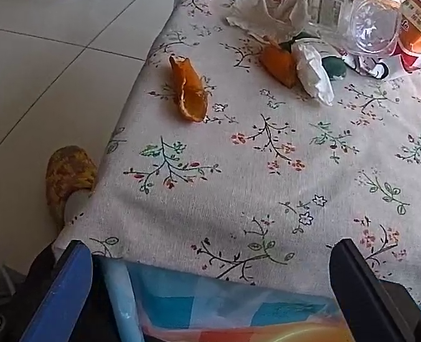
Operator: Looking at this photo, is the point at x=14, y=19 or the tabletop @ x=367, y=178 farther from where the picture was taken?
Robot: point at x=14, y=19
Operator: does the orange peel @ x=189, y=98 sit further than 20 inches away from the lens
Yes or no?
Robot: no
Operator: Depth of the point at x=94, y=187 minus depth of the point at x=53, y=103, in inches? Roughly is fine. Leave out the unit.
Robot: -26
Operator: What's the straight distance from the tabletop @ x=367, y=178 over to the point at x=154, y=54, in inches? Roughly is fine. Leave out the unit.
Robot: 8
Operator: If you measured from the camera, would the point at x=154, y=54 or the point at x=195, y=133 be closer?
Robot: point at x=195, y=133
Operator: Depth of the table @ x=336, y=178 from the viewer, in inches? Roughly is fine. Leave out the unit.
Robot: 10
